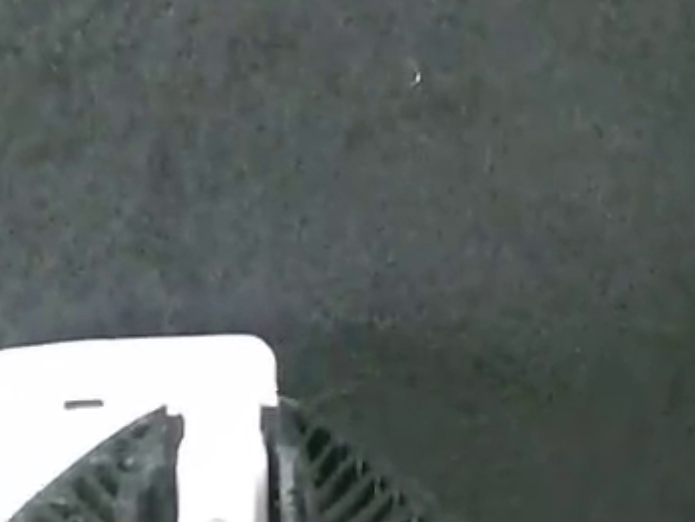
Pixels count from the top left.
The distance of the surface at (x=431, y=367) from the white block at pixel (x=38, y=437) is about 7.0 cm.
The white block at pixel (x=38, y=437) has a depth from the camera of 13.7 cm.
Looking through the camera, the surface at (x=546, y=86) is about 17.2 cm away.
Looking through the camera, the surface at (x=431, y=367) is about 16.6 cm away.
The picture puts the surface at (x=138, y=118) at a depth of 16.3 cm.
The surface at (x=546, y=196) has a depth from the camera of 17.0 cm.
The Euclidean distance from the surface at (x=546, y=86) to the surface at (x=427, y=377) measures 5.8 cm.
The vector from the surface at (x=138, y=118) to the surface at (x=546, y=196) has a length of 7.6 cm.
